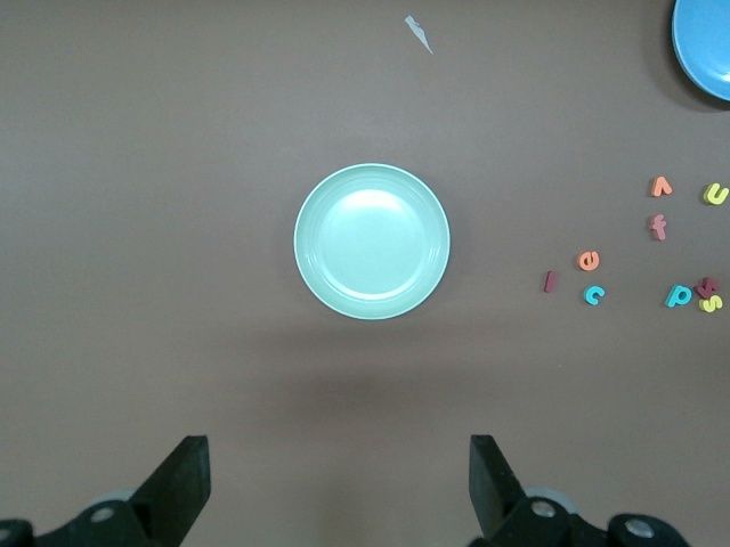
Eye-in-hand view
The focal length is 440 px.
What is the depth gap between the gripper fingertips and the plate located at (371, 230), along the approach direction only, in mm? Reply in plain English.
Along where the gripper points, the separation between its tips and the plate located at (371, 230) is 419mm.

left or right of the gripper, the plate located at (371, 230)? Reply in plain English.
To bring the tool in line with the plate located at (371, 230), nudge it right.

